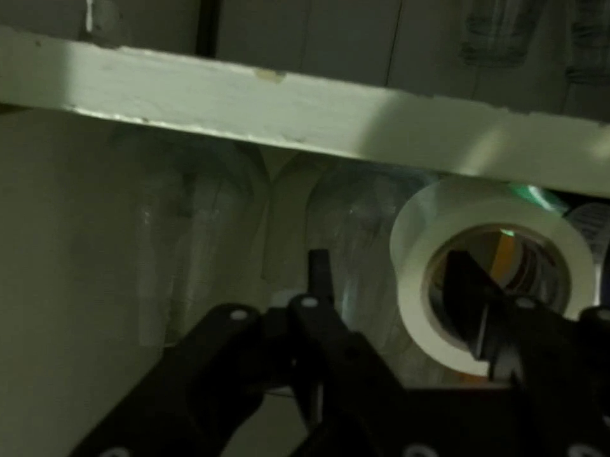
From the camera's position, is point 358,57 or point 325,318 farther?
point 358,57

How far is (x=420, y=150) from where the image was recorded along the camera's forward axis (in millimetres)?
138

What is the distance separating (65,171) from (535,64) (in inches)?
15.09

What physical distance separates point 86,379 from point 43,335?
71 mm

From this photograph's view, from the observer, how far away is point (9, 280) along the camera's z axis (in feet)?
0.528

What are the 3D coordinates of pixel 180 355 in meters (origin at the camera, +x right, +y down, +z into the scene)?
(-0.027, 0.028, 0.102)

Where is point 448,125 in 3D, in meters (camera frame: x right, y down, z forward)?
(0.042, -0.030, 0.136)

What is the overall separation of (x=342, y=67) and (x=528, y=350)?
14.13 inches

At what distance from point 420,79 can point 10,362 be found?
36.6 cm

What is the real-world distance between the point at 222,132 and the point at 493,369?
100mm

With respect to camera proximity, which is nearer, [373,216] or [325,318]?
[325,318]

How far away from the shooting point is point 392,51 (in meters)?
0.408

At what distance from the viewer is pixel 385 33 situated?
1.330 ft

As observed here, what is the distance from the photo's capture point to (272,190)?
1.140ft

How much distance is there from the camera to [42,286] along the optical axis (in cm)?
18.6

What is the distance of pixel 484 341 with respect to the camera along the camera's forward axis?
0.134 meters

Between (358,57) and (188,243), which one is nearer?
(188,243)

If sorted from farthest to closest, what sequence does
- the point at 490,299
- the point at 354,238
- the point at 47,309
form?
1. the point at 354,238
2. the point at 47,309
3. the point at 490,299

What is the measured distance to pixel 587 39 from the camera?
1.274 ft

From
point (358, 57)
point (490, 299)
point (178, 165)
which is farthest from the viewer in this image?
point (358, 57)

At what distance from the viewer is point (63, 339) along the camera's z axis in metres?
0.214

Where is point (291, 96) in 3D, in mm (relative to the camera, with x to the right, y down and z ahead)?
(-4, -38, 134)
